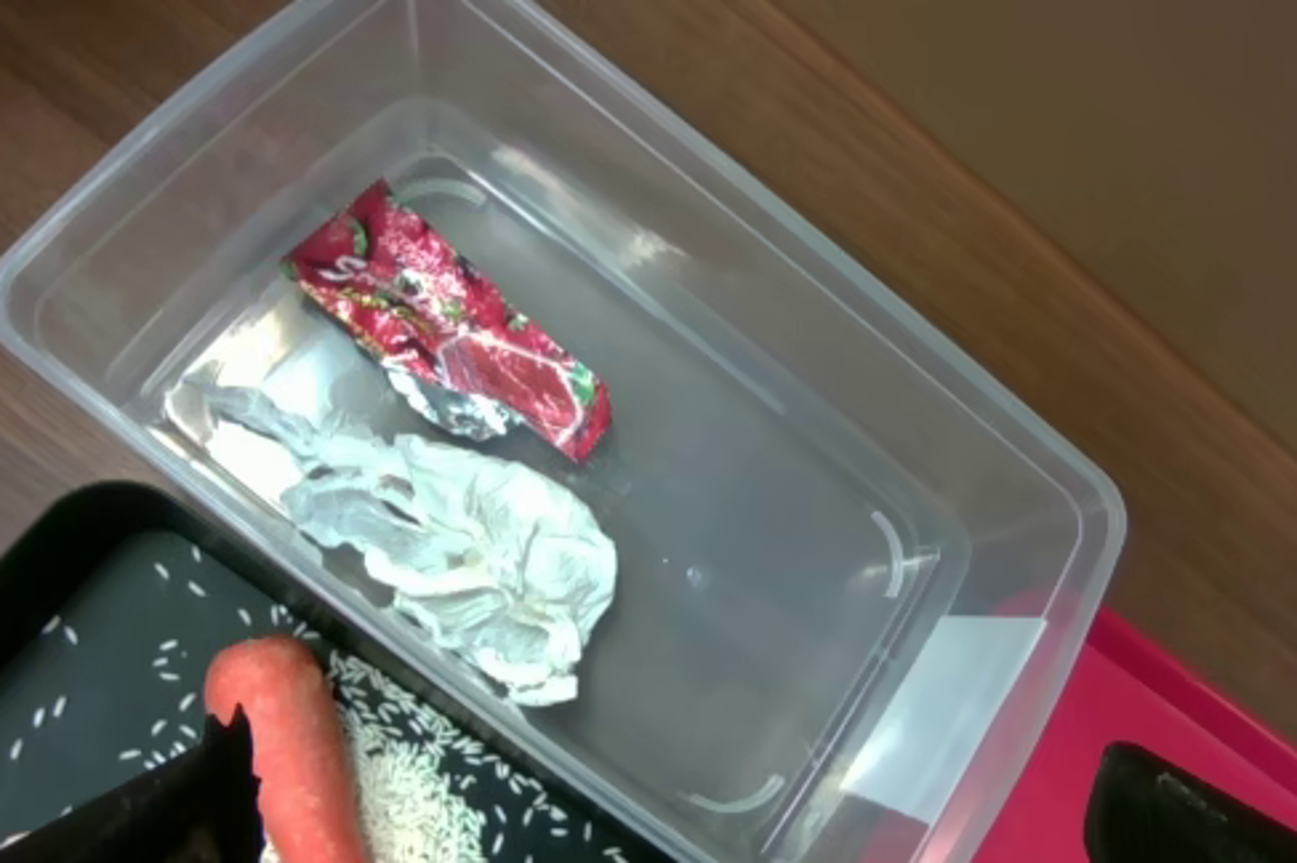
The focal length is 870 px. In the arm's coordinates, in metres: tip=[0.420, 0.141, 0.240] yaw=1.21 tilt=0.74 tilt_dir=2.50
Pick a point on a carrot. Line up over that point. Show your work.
Carrot: at (315, 797)
Spot straight below the gripper: (533, 731)
Error right in the picture ~ -0.064 m
Error up in the picture ~ -0.023 m
Picture right, in the arm's axes = (cos(yaw), sin(yaw)) = (cos(1.21), sin(1.21)) = (0.353, 0.936)
Picture up, in the arm's axes = (-sin(yaw), cos(yaw)) = (-0.936, 0.353)
Move = error right * picture right + error up * picture up = -0.064 * (0.353, 0.936) + (-0.023) * (-0.936, 0.353) = (-0.001, -0.068) m
New position = tip + move = (0.420, 0.141) + (-0.001, -0.068) = (0.419, 0.073) m
Distance to move = sqrt((-0.001)**2 + (-0.068)**2) = 0.068 m
Lined up already (within 0.02 m)? 0.068 >= 0.02, so no
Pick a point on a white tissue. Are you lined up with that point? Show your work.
White tissue: at (456, 542)
Spot straight below the gripper: (533, 731)
Error right in the picture ~ -0.025 m
Error up in the picture ~ 0.063 m
Picture right, in the arm's axes = (cos(yaw), sin(yaw)) = (cos(1.21), sin(1.21)) = (0.353, 0.936)
Picture up, in the arm's axes = (-sin(yaw), cos(yaw)) = (-0.936, 0.353)
Move = error right * picture right + error up * picture up = -0.025 * (0.353, 0.936) + 0.063 * (-0.936, 0.353) = (-0.068, -0.001) m
New position = tip + move = (0.420, 0.141) + (-0.068, -0.001) = (0.352, 0.140) m
Distance to move = sqrt((-0.068)**2 + (-0.001)**2) = 0.068 m
Lined up (within 0.02 m)? 0.068 >= 0.02, so no
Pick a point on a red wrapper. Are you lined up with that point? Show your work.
Red wrapper: at (448, 339)
Spot straight below the gripper: (533, 731)
Error right in the picture ~ -0.033 m
Error up in the picture ~ 0.147 m
Picture right, in the arm's axes = (cos(yaw), sin(yaw)) = (cos(1.21), sin(1.21)) = (0.353, 0.936)
Picture up, in the arm's axes = (-sin(yaw), cos(yaw)) = (-0.936, 0.353)
Move = error right * picture right + error up * picture up = -0.033 * (0.353, 0.936) + 0.147 * (-0.936, 0.353) = (-0.149, 0.021) m
New position = tip + move = (0.420, 0.141) + (-0.149, 0.021) = (0.271, 0.162) m
Distance to move = sqrt((-0.149)**2 + 0.021**2) = 0.150 m
Lined up (within 0.02 m)? 0.150 >= 0.02, so no
